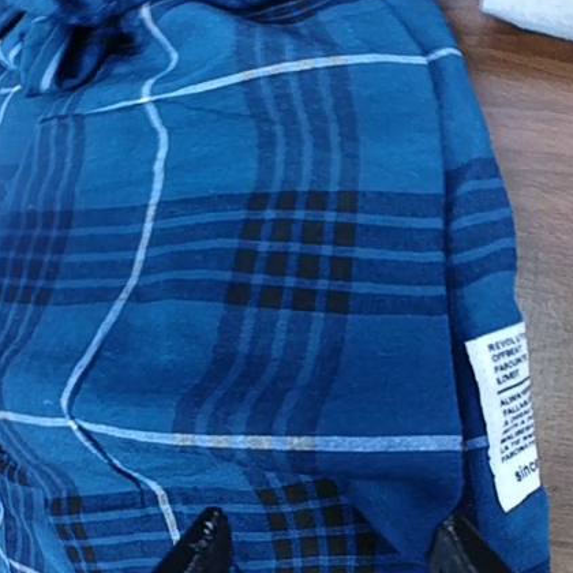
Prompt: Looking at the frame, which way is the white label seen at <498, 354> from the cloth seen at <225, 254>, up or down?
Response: down

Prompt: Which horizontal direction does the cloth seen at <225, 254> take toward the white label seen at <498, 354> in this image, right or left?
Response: right

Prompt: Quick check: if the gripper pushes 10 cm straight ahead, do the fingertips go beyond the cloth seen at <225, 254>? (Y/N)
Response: Y

